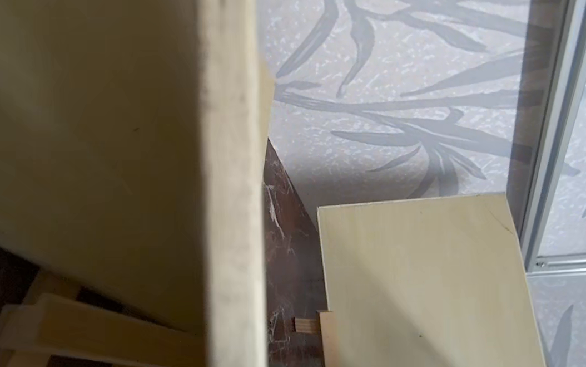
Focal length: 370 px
Which has more distance from the camera: the spot at [235, 331] or the spot at [336, 272]?
The spot at [336, 272].
Not the pixel distance, the real one: how far is the spot at [235, 331] from the spot at [539, 6]? I need it in mm. No need to be exact. Say it as you would aloud.
Five hundred thirty-three millimetres.
How far is the spot at [539, 6] from where the picture was taken? I need it in mm. No need to be exact. Say it as you would aloud.
Four hundred sixty-one millimetres.
What's the camera's distance to the spot at [523, 321]? I need it in mm. No need to be exact. Say it as you would aloud.
Five hundred ninety millimetres.
Pick the farther one: the spot at [539, 310] or the spot at [482, 289].
The spot at [539, 310].
How far is the spot at [539, 310] to the spot at [336, 272]? I need it in mm. No need to be exact. Say it as you would aloud.
Five hundred twenty-five millimetres.
